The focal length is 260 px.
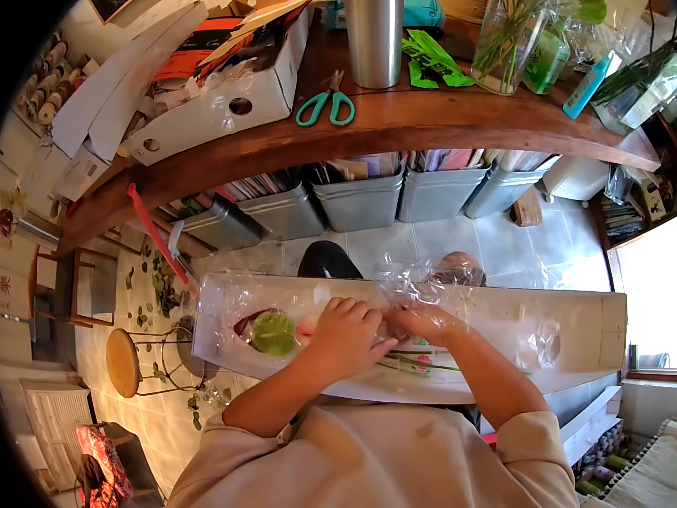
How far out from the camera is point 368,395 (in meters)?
0.394

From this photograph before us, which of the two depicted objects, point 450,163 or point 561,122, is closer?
point 561,122

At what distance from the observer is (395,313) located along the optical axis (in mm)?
432

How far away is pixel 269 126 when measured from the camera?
0.433 m

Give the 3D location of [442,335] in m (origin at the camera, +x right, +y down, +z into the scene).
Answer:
(0.166, 0.133, 0.383)

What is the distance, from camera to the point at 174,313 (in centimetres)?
139.3

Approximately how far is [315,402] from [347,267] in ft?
1.299

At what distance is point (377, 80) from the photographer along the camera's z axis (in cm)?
44.0

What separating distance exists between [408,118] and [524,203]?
1.002 metres

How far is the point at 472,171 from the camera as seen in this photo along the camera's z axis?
74.5 centimetres

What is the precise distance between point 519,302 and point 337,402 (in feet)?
1.371

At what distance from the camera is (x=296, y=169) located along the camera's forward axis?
716mm

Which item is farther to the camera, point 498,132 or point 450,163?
point 450,163

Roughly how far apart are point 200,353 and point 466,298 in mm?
544

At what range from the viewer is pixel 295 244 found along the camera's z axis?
1.287 meters

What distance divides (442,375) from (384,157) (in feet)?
1.927

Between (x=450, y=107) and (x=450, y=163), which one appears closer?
(x=450, y=107)

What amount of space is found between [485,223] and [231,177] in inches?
43.69

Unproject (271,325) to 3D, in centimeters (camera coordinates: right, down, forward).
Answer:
(-13.3, 13.7, 48.2)

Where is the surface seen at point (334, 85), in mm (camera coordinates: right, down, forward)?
(-19, -342, 450)

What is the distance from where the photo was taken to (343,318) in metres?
0.369
